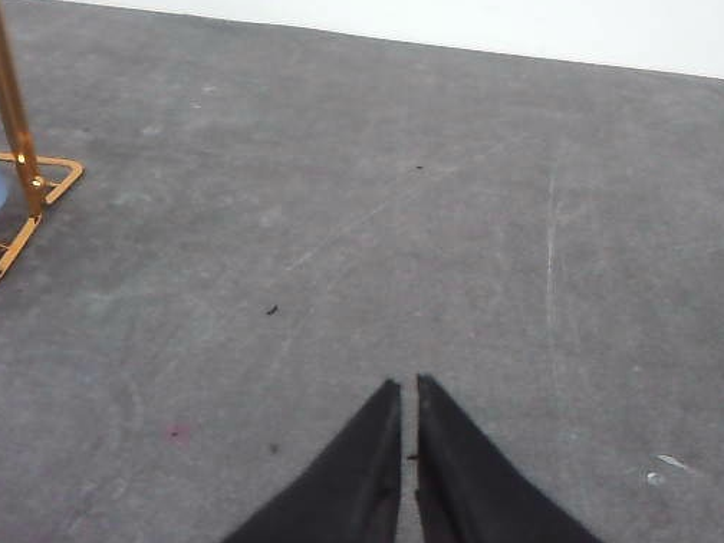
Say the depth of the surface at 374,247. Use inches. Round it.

14 inches.

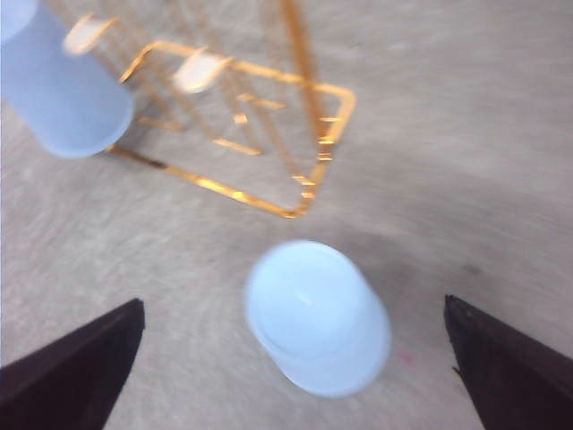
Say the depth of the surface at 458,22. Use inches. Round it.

15 inches.

